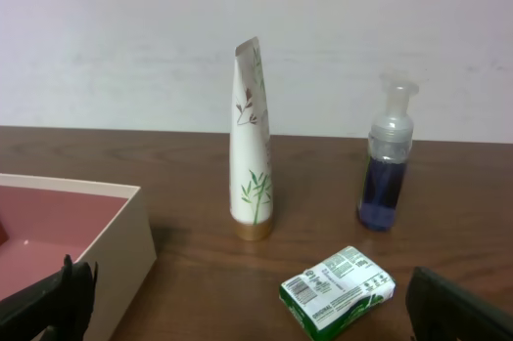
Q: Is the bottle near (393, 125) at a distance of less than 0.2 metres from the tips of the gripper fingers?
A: nope
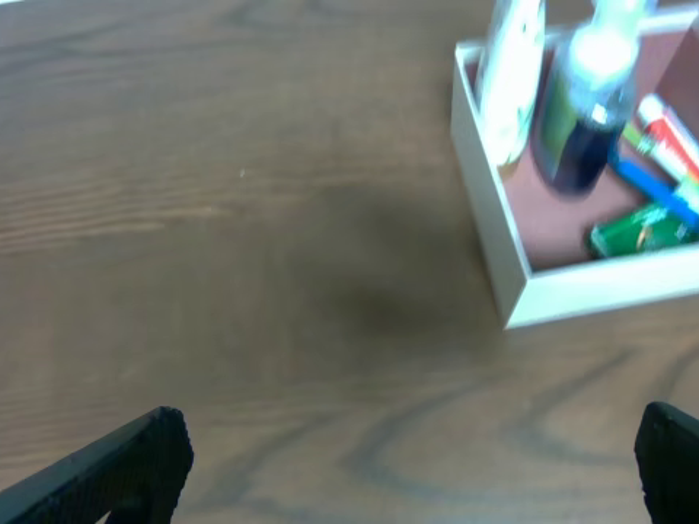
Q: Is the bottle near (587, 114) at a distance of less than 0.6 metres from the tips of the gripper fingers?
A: yep
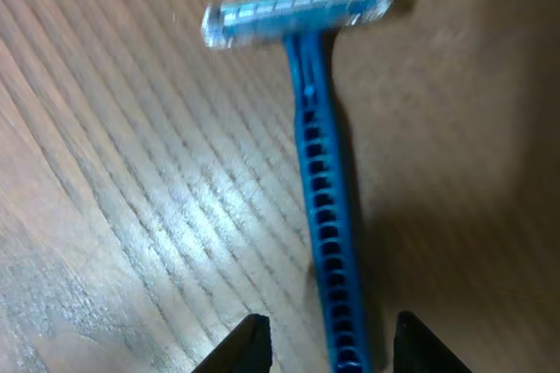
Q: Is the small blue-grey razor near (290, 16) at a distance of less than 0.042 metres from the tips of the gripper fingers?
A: nope
